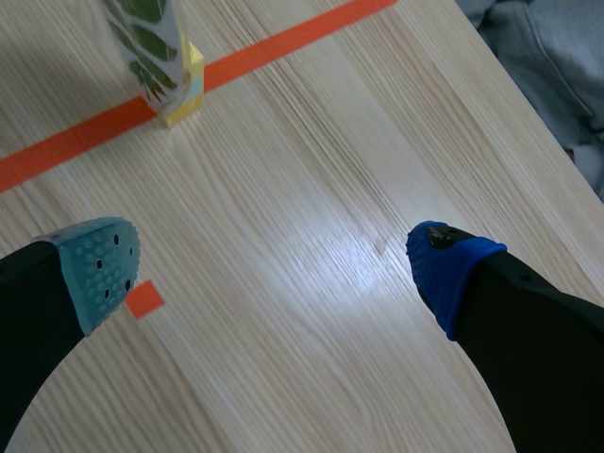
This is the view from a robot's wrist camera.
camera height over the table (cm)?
27.2 cm
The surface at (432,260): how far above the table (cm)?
18.2 cm
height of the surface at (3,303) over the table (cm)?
18.6 cm
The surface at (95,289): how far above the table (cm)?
16.2 cm
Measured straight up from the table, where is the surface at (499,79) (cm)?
0.0 cm
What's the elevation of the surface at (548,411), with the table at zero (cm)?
21.2 cm
